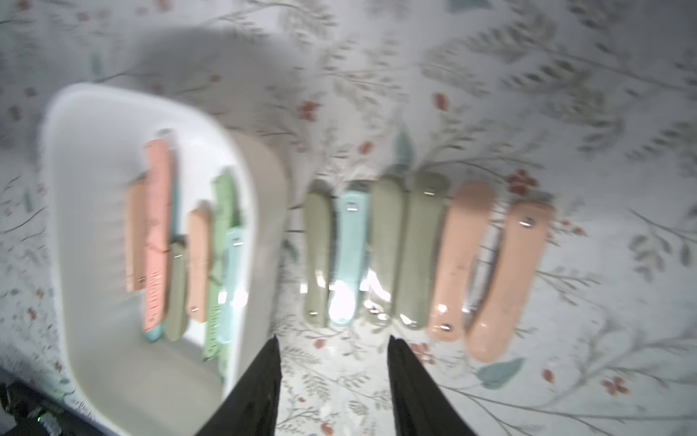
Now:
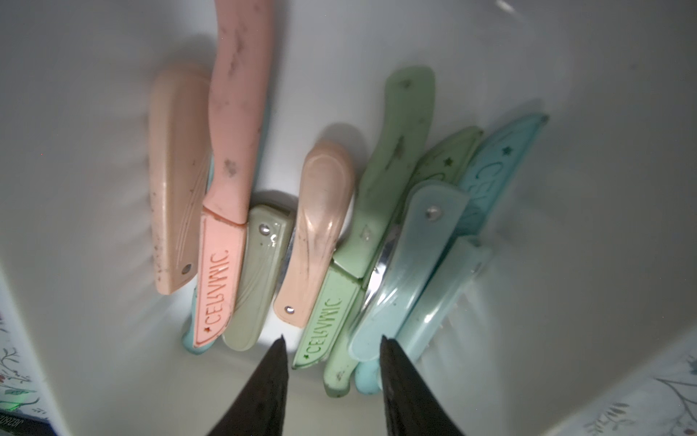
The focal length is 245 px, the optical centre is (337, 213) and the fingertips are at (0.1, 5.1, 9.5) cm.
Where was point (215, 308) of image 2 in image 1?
[154, 304]
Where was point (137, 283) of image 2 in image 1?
[115, 283]
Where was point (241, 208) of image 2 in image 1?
[163, 242]
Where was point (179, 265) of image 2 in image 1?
[138, 276]
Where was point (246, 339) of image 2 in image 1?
[174, 332]
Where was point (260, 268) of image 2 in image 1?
[176, 279]
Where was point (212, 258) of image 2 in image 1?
[151, 271]
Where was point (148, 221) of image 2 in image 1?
[122, 250]
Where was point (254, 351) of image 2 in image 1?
[178, 341]
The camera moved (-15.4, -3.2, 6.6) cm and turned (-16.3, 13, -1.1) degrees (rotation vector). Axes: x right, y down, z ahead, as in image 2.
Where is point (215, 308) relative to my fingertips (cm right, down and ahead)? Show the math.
Same point in image 1: (154, 304)
Lens distortion: small
Corrected for the turn = (154, 304) rotated by (16.3, -13, 1.1) degrees = (65, 237)
Disparity in x = 65 − 215 = -150 px
Pixels from centre = 65 − 337 = -272 px
Depth = (focal length × move right − pixels from centre × move ahead) / disparity = (245 × (-15.4) − (-272) × 6.6) / (-150) = (-3773 − (-1795.2)) / (-150) = -1977.8 / (-150) = 13.2 cm
Right of the camera ≈ -6.7 cm
Down from the camera ≈ 4.7 cm
From the fingertips = (right, down, depth) − fingertips = (-6.7, 4.7, 13.2) − (0.1, 5.1, 9.5) = (-6.8, -0.4, 3.7) cm
Between the fingers? no
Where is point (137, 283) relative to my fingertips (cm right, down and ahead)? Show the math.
Same point in image 1: (115, 283)
Lens distortion: small
Corrected for the turn = (115, 283) rotated by (16.3, -13, 1.1) degrees = (-1, 215)
Disparity in x = -1 − 137 = -138 px
Pixels from centre = -1 − 337 = -338 px
Depth = (focal length × move right − pixels from centre × move ahead) / disparity = (245 × (-15.4) − (-338) × 6.6) / (-138) = (-3773 − (-2230.8)) / (-138) = -1542.2 / (-138) = 11.2 cm
Right of the camera ≈ -9.2 cm
Down from the camera ≈ 3.0 cm
From the fingertips = (right, down, depth) − fingertips = (-9.2, 3.0, 11.2) − (0.1, 5.1, 9.5) = (-9.3, -2.1, 1.7) cm
Between the fingers? no
